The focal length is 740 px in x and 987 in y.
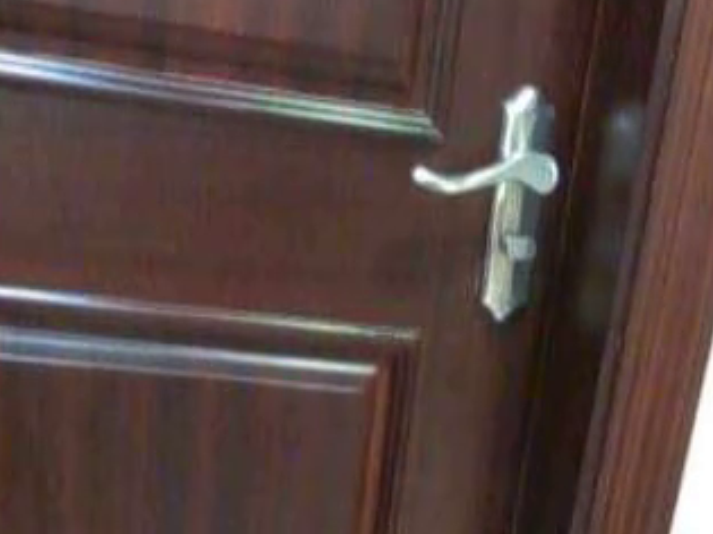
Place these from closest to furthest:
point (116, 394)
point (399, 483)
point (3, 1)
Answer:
point (3, 1)
point (116, 394)
point (399, 483)

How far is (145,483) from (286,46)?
0.985ft

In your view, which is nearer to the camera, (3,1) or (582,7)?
(3,1)

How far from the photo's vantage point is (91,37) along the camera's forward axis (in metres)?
0.561

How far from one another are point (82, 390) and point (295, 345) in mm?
181

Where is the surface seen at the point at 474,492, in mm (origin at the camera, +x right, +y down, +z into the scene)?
(109, 158, 682)

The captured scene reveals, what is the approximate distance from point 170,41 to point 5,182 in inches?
6.01

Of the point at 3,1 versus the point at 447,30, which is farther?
the point at 447,30

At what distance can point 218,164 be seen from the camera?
1.943ft

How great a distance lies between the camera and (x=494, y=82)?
0.624 meters

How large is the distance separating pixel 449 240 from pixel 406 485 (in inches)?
6.78

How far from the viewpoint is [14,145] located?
0.560m

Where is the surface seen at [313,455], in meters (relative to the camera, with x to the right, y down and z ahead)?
(-0.040, 0.127, 0.646)

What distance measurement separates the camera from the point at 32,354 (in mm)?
586

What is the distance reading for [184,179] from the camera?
58.8 centimetres

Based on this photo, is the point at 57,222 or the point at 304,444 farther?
the point at 304,444

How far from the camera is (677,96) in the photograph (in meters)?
0.537

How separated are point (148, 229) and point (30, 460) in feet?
0.597

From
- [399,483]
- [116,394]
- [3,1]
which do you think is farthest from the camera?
[399,483]

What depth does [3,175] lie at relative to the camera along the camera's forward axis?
0.562 m

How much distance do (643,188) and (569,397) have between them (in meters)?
0.141

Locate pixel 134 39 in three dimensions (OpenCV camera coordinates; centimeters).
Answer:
(-17.1, -12.9, 56.7)

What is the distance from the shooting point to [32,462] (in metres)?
0.600
